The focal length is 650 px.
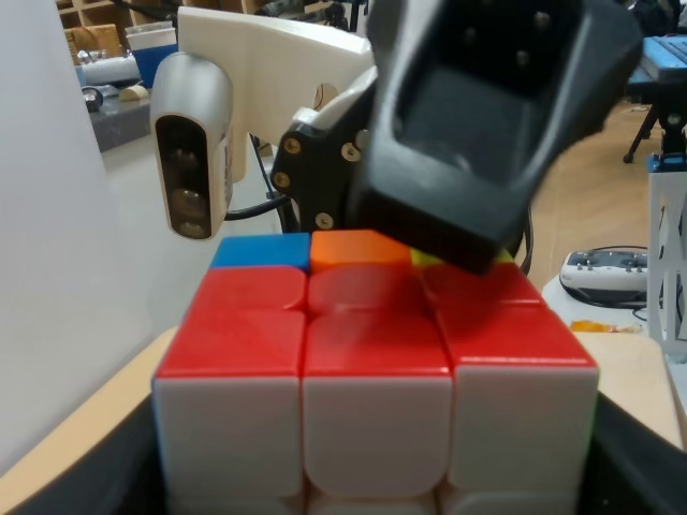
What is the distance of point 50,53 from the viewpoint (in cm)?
72.3

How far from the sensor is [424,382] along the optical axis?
3.00 inches

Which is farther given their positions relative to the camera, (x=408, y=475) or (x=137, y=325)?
(x=137, y=325)

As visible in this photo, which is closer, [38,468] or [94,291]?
[38,468]

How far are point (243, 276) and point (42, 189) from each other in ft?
2.206

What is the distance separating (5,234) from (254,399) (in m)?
0.658

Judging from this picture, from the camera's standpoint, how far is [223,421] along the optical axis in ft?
0.257

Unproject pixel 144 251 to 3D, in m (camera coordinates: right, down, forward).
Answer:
(-0.275, -0.010, 0.893)

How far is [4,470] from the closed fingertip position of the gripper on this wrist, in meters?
0.642

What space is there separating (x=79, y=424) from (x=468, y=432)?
686 millimetres

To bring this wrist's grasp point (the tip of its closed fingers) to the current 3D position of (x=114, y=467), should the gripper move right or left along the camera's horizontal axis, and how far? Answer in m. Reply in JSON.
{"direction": "left", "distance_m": 0.030}

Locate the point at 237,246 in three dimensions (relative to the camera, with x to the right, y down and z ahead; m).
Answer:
(-0.019, -0.002, 0.116)

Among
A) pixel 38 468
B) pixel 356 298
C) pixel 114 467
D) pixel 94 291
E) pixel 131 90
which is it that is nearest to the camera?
pixel 114 467

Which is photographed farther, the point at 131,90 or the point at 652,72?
the point at 131,90

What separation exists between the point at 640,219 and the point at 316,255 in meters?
3.022

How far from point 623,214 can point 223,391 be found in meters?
3.136

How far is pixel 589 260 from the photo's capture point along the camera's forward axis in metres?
1.202

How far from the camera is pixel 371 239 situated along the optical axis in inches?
4.59

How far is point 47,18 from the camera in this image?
2.374 ft

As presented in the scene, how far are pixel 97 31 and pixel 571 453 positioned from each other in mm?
1461

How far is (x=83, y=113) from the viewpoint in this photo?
77.1 cm

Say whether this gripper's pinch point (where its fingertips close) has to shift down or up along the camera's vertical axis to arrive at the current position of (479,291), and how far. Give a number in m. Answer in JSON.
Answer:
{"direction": "up", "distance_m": 0.023}

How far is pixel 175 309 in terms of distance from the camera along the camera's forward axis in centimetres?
97.3

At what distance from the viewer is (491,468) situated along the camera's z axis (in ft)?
0.272

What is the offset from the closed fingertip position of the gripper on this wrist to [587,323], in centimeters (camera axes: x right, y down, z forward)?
(40.2, 8.1, 99.1)

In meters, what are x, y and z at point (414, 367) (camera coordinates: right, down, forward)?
(0.008, 0.013, 0.077)

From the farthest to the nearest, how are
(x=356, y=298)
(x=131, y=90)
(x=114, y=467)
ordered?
(x=131, y=90), (x=356, y=298), (x=114, y=467)
